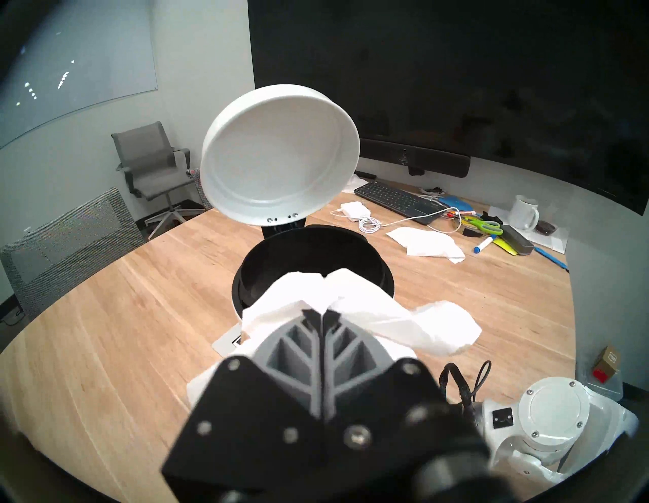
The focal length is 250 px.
Question: Give the depth of pixel <215, 22> relative to the camera.
Answer: 119.5cm

Question: Figure out the depth difference between pixel <151, 212> and the closer pixel <170, 390>
Answer: 190.5cm

Question: Camera-to-pixel <163, 175> range?
Answer: 198.2cm

Question: Depth check: which is nearer the camera, pixel <542, 115> or pixel <428, 128>?
Answer: pixel <542, 115>

Question: Pixel <136, 54> is how far from the camera?
Answer: 157.4cm

Question: If I drew a straight line from pixel <428, 128> to pixel <151, 212>, how long would it be?
Answer: 253.7cm

Question: Calculate the distance from pixel <542, 115> to pixel <215, 22>.
Answer: 171.0cm

Question: Now find how far pixel <136, 54> is from pixel <163, 175>.
Answer: 106.8cm

